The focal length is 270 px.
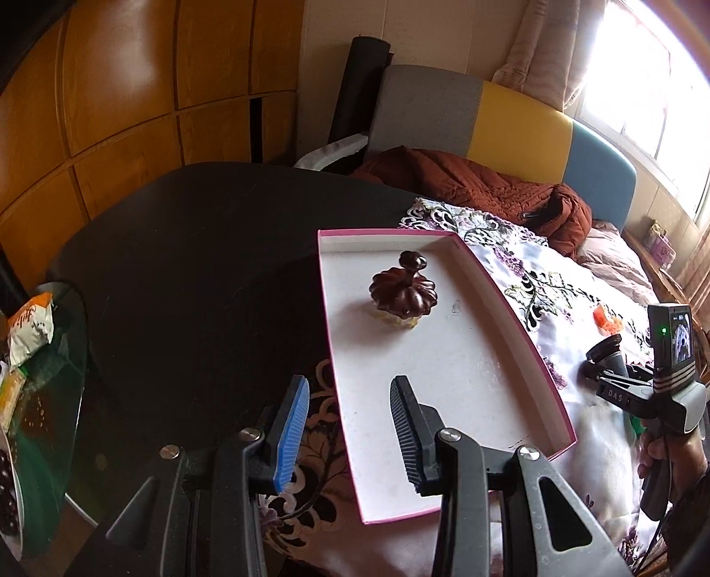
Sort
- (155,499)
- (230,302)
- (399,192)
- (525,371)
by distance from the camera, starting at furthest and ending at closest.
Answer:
(399,192), (230,302), (525,371), (155,499)

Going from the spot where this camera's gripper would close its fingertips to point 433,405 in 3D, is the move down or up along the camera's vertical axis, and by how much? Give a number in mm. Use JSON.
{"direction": "down", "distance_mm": 42}

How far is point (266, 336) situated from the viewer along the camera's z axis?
0.242 metres

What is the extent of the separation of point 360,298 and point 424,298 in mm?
70

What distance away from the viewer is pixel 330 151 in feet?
2.337

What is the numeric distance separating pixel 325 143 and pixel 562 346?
139.6cm

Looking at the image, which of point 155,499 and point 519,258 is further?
point 519,258

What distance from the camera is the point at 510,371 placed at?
229mm

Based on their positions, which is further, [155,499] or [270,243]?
[270,243]

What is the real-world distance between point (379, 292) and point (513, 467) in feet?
0.641

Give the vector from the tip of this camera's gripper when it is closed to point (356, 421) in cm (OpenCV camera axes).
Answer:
(0.6, 4.8, 6.2)

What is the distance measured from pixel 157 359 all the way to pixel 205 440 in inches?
3.93

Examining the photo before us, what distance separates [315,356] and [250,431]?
0.155 metres

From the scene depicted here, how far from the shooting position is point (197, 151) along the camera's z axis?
2.399 feet

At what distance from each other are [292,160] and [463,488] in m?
1.533

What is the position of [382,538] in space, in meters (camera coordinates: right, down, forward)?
(0.023, 0.152, 0.135)

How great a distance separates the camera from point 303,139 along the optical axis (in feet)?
4.089

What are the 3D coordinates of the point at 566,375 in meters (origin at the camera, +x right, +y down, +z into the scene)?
(0.246, 0.073, 0.230)

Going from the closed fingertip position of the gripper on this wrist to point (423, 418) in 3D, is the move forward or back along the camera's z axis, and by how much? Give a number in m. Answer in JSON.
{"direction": "back", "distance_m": 0.044}

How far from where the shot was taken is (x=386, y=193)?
0.477m

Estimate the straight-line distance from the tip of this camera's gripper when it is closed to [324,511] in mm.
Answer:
104

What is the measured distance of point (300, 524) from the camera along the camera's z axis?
0.464 ft

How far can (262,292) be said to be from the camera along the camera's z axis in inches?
11.01

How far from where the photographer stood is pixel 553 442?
171 millimetres

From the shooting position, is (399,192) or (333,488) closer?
(333,488)

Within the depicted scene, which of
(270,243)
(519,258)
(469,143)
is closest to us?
(270,243)

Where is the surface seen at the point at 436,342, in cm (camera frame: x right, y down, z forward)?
(8.3, 3.0, 24.9)
